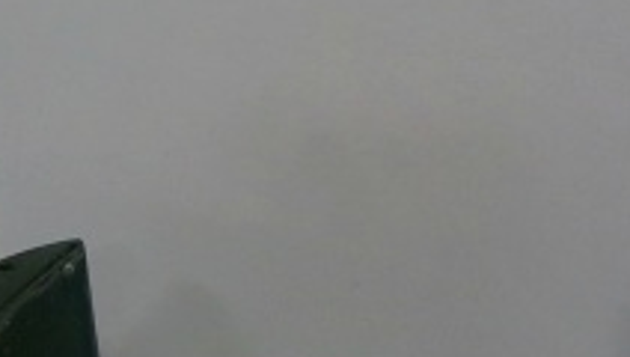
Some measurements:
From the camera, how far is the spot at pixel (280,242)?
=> 12.4 cm.
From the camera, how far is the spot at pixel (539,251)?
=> 12.0 cm.
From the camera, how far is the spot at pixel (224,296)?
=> 11.8 cm.
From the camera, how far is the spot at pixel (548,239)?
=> 12.2 cm.
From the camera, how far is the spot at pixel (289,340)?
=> 11.2 cm.
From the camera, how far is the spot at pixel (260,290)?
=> 11.8 cm.
